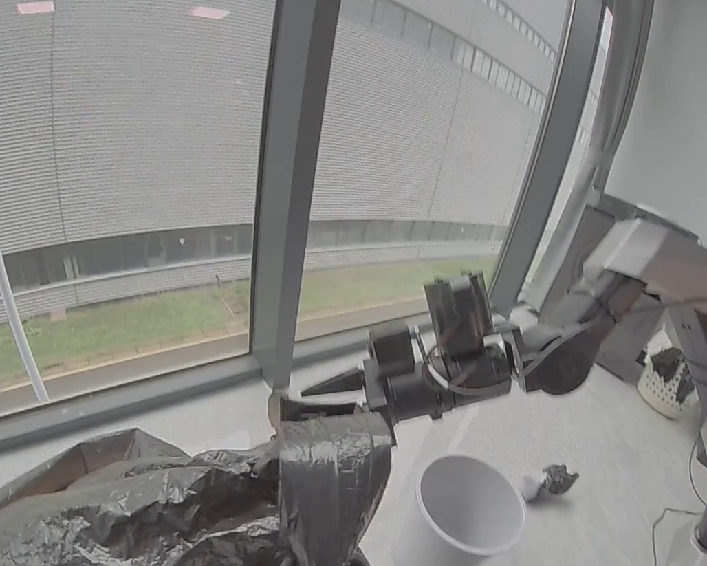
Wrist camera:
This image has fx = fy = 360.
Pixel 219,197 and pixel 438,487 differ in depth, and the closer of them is pixel 438,487.
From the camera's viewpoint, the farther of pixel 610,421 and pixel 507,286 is pixel 507,286.
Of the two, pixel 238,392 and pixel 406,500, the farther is pixel 238,392.
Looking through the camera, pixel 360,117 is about 1051 millimetres away.
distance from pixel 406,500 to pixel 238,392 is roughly 598 millimetres
